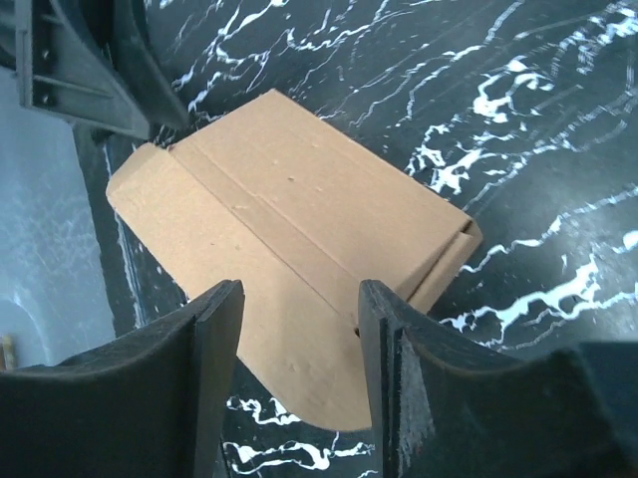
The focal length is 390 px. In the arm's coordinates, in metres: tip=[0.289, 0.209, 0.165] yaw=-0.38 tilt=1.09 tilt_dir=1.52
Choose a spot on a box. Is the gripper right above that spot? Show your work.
Box: at (300, 220)
Where the gripper would land: (353, 286)
Error right in the picture ≈ -0.035 m
Error up in the picture ≈ 0.037 m
Picture right, in the arm's axes = (cos(yaw), sin(yaw)) = (cos(-0.38), sin(-0.38)) = (0.929, -0.371)
Picture up, in the arm's axes = (-sin(yaw), cos(yaw)) = (0.371, 0.929)
Move = error right * picture right + error up * picture up = -0.035 * (0.929, -0.371) + 0.037 * (0.371, 0.929) = (-0.019, 0.047) m
New position = tip + move = (0.289, 0.209) + (-0.019, 0.047) = (0.270, 0.256) m
Distance to move = sqrt((-0.019)^2 + 0.047^2) = 0.051 m
Lined up (within 0.02 m)? 0.051 >= 0.02, so no
